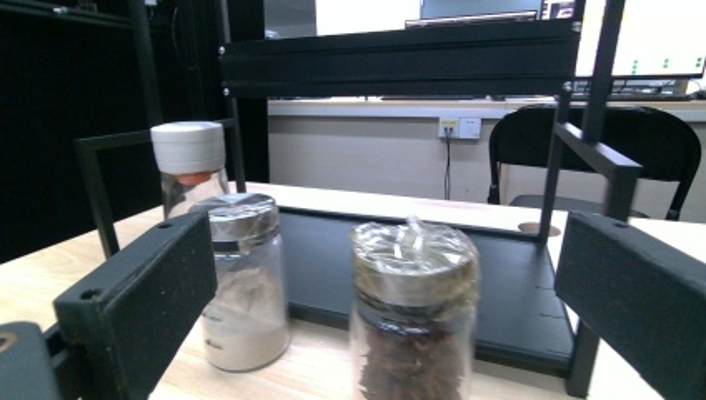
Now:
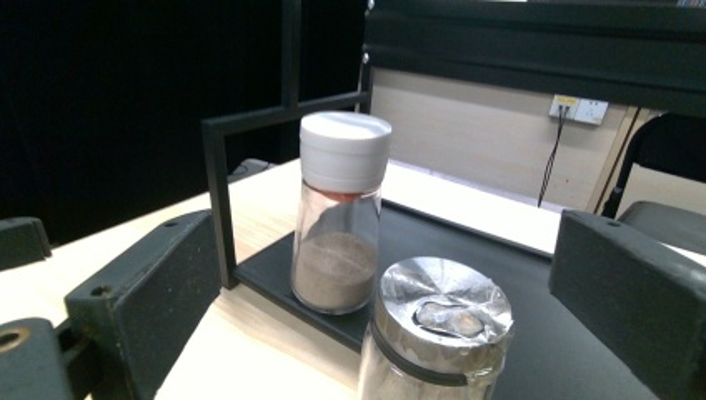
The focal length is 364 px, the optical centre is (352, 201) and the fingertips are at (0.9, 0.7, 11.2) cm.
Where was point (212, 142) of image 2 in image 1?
[85, 156]
